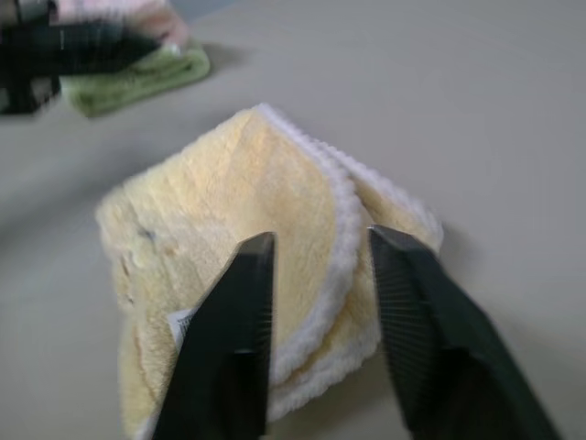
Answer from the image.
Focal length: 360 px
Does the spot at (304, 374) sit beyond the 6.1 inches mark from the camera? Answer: No.
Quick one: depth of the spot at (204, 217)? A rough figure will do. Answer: 8 inches.
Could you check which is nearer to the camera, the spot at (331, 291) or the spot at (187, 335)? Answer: The spot at (187, 335).
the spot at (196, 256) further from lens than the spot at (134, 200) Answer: No.
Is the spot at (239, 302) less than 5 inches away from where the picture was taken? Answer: Yes.
